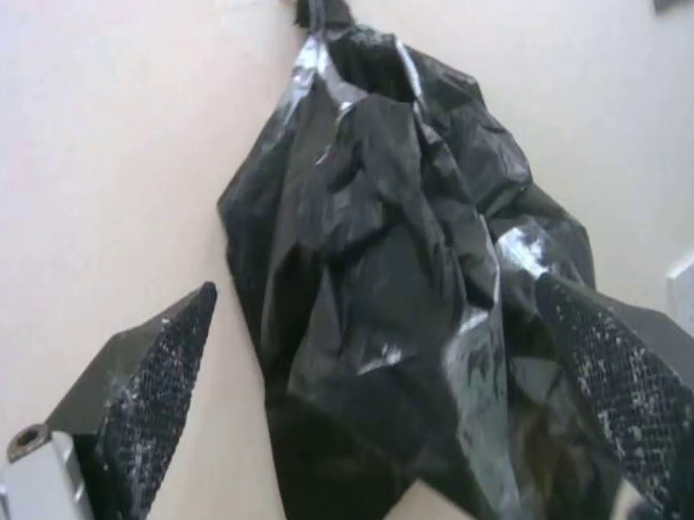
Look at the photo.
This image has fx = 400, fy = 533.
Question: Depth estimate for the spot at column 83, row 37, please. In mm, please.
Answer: ~278 mm

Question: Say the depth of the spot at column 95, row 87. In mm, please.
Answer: ~285 mm

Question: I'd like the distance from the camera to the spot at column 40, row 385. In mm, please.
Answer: ~288 mm

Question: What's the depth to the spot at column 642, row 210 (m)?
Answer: ~0.555 m

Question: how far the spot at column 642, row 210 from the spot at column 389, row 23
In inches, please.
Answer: ~16.9 in

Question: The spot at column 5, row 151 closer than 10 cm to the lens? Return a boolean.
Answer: false

